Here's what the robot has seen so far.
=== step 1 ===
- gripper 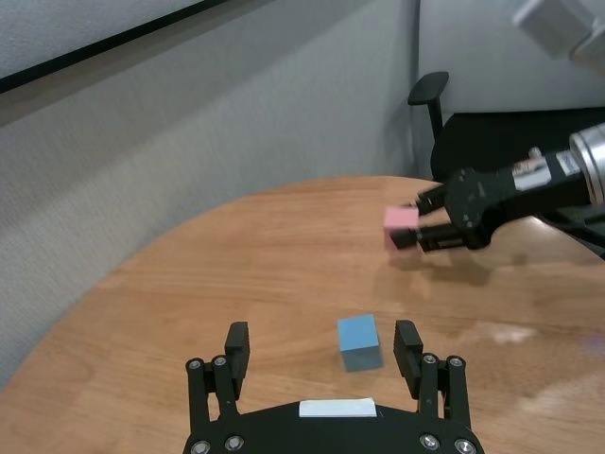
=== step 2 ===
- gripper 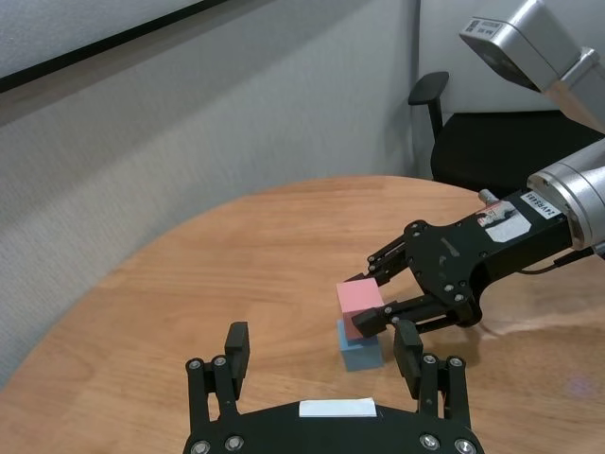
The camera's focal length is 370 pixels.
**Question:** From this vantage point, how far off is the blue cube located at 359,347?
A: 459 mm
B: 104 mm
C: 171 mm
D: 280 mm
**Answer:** D

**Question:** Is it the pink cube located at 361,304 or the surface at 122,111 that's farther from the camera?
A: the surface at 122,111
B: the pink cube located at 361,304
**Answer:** A

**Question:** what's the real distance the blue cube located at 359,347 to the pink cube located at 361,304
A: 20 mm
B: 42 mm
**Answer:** B

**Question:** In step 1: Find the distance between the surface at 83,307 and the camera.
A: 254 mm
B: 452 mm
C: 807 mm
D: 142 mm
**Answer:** B

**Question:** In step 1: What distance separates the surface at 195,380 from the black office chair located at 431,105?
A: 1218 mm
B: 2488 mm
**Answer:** A

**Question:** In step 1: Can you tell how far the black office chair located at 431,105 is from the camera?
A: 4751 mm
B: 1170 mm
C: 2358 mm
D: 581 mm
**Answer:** B

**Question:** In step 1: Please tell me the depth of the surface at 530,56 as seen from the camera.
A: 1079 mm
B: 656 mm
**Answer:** A

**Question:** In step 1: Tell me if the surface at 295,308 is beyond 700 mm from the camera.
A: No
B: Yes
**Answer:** A

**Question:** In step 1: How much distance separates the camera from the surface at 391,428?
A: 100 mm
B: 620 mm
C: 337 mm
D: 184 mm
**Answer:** A

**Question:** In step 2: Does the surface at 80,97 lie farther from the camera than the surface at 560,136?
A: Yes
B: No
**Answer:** B

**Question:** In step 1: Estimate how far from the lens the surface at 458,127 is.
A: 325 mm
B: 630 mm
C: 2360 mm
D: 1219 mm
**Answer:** D

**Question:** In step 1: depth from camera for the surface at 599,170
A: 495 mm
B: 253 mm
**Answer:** B

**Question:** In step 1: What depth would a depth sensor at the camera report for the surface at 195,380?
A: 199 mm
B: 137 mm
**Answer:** B

